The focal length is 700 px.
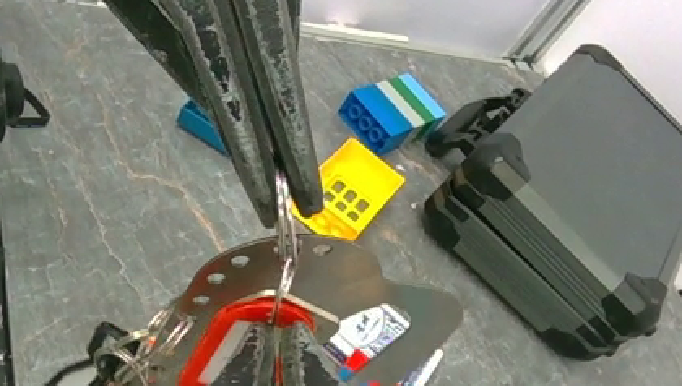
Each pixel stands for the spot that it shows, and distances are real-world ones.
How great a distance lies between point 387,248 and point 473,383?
138mm

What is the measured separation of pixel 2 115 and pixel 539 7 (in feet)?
2.57

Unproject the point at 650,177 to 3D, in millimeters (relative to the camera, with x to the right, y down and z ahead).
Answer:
(301, -13, 716)

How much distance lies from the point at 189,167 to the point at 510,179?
269mm

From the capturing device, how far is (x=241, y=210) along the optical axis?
0.59 m

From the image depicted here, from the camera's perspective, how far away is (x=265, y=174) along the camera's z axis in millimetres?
132

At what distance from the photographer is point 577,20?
0.98 metres

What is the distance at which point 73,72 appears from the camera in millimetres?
596

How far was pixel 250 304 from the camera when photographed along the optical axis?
0.483 feet

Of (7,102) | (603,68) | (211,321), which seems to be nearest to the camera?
(211,321)

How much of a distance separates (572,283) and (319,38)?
384mm

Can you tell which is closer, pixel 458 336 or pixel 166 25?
pixel 166 25

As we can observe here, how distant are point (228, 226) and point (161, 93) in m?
0.15

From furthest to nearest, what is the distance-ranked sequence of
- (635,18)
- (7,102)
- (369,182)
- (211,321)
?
(635,18), (369,182), (7,102), (211,321)

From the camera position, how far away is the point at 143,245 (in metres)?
0.52

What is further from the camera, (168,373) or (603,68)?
(603,68)

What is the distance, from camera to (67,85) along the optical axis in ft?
1.92

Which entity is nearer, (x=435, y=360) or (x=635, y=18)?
(x=435, y=360)

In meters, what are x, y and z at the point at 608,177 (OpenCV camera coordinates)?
(0.246, -0.013, 0.674)

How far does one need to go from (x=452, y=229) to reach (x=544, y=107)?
0.15 meters

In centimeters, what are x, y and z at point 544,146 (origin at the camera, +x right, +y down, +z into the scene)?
(18.0, -4.0, 64.6)

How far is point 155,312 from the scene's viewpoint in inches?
19.18

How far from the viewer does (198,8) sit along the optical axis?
12.0 centimetres
